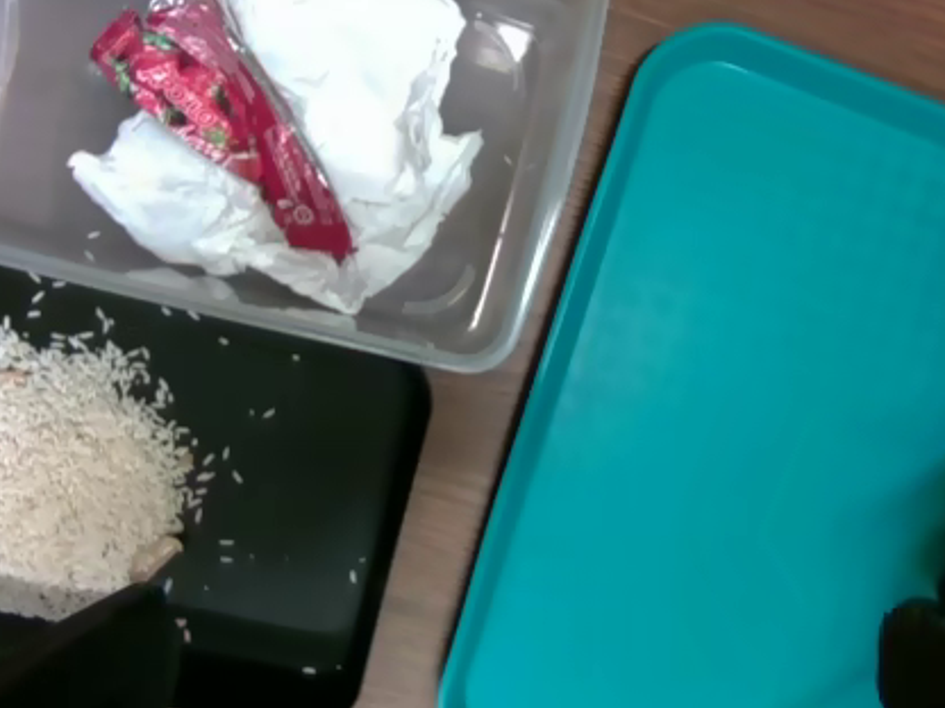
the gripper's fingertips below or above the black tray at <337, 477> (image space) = Below
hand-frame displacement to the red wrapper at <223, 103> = Left by 14 centimetres, up by 3 centimetres, forward by 27 centimetres
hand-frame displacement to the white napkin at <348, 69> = Left by 8 centimetres, up by 5 centimetres, forward by 29 centimetres
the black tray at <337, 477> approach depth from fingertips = 24 centimetres
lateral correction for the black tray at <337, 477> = Left
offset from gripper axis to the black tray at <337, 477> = Left by 10 centimetres, down by 14 centimetres
